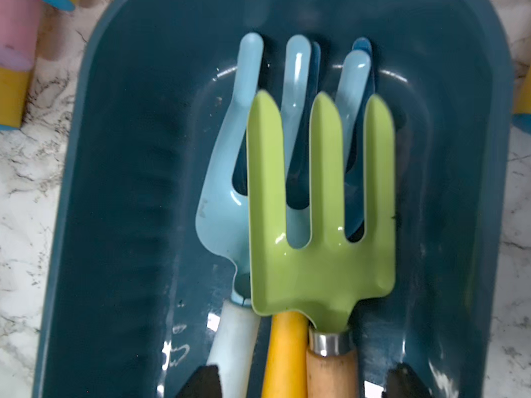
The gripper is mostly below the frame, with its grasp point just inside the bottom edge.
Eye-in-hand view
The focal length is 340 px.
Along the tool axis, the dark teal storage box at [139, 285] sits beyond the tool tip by 8 centimetres.
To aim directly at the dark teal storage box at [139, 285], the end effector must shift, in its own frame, down.
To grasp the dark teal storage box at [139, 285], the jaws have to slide left.
